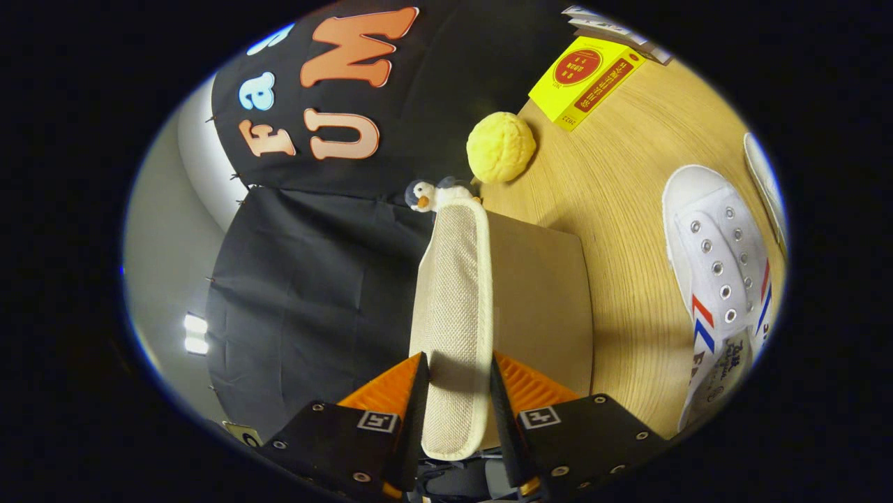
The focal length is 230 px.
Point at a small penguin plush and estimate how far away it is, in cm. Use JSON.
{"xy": [426, 196], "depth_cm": 59.6}
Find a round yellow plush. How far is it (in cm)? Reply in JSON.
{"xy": [500, 145], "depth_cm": 36.0}
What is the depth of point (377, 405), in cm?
7.8
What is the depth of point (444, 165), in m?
0.834
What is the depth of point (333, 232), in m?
1.036
